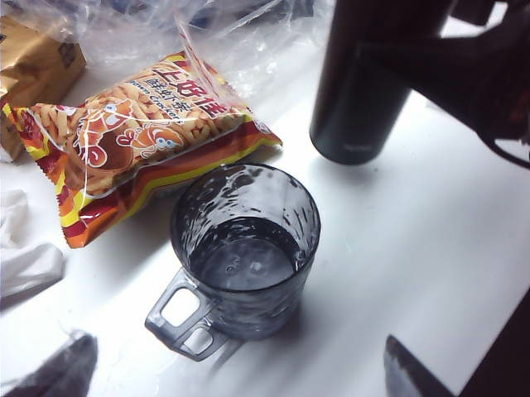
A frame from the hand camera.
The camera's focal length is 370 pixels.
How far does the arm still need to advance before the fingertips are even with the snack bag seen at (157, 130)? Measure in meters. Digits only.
0.192
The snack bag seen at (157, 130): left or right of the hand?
left
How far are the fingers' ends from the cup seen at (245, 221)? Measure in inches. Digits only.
6.4
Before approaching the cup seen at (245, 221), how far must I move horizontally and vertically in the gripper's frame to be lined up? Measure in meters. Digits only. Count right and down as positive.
[-0.010, 0.058]
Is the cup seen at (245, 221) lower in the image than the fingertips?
no
